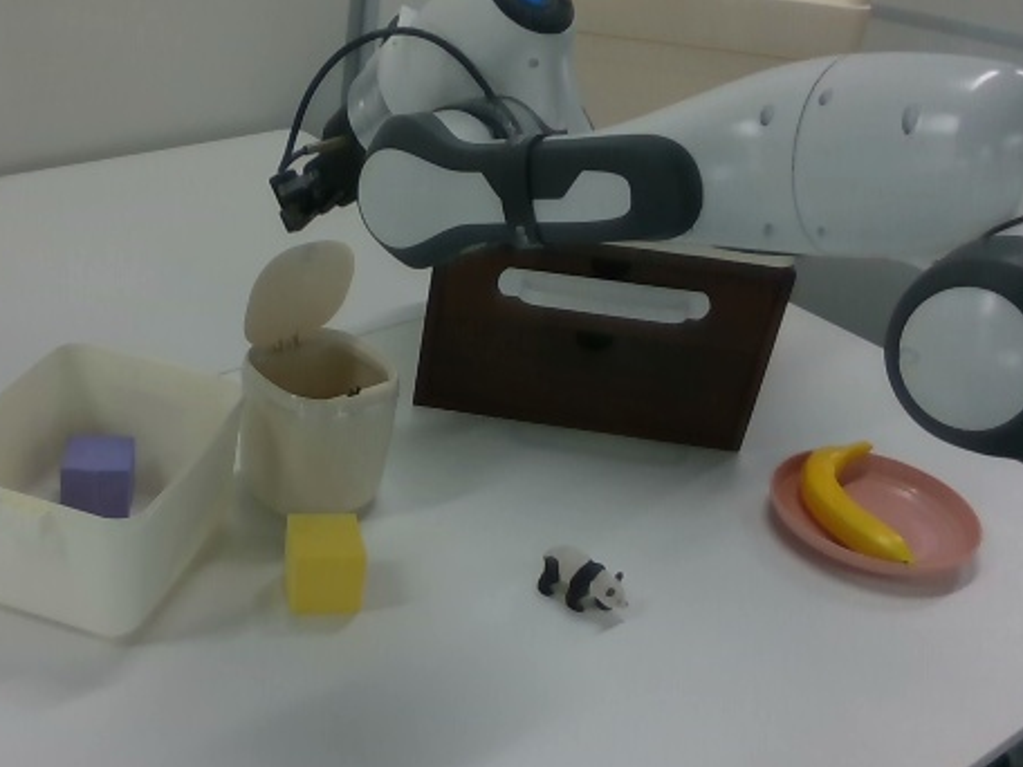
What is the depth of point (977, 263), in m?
0.62
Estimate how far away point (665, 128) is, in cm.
76.4
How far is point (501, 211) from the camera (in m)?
0.84
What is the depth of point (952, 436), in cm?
64.5
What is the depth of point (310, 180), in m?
1.10
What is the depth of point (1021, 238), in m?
0.64
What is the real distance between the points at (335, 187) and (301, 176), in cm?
3.0
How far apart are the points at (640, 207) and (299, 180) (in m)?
0.39
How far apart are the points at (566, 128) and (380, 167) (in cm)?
13.7
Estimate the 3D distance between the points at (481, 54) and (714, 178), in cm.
22.3
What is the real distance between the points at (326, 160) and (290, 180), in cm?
3.9
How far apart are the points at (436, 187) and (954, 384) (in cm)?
35.0
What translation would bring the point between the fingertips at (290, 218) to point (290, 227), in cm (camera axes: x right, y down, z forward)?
0.0, 0.9, -0.8
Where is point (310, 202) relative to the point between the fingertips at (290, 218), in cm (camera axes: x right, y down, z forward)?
1.8, -0.3, -5.9
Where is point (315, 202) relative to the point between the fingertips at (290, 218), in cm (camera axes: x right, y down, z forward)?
2.2, -0.1, -6.5
